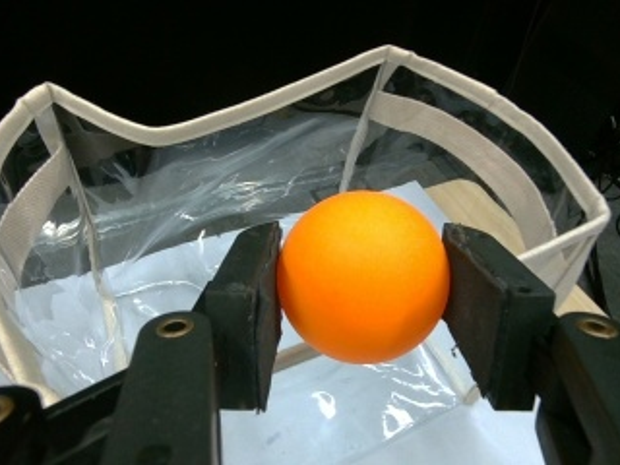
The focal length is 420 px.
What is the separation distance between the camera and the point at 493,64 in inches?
50.43

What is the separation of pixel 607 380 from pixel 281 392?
12.04 inches

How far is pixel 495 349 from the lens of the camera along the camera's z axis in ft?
0.234

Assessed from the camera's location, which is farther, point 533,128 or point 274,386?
point 274,386

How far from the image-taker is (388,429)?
32.0cm

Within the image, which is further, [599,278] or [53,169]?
[599,278]

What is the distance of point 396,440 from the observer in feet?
1.034

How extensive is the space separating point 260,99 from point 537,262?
160 millimetres

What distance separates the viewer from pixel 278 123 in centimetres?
26.9

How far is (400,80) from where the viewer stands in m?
0.292

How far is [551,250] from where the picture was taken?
0.175 metres

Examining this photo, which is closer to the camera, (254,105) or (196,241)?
(254,105)

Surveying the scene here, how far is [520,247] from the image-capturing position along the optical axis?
474mm

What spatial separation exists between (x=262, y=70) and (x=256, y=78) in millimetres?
33

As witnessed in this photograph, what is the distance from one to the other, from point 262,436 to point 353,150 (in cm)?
23.4

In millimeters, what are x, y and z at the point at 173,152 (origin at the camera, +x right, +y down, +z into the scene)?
(-81, -48, 253)

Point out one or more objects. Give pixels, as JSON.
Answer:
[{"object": "orange ball", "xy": [363, 278]}]

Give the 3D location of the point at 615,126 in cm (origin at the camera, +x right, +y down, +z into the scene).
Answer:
(108.8, -37.7, 144.8)
